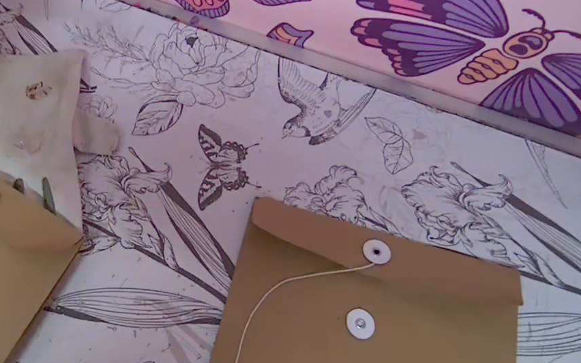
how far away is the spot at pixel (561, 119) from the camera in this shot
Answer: 22.9 in
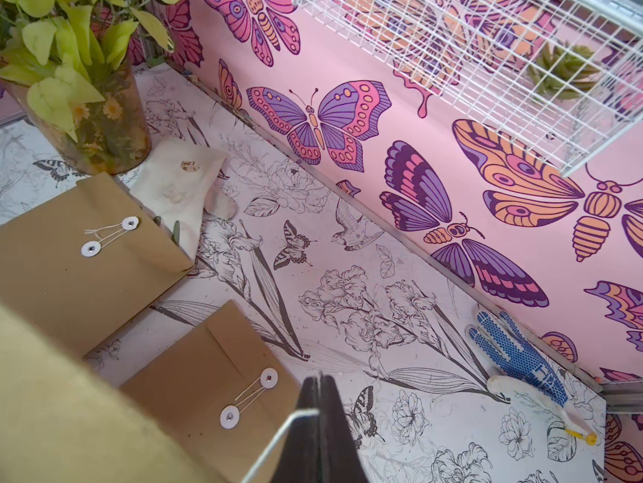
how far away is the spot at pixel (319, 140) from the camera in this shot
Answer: 22.3 in
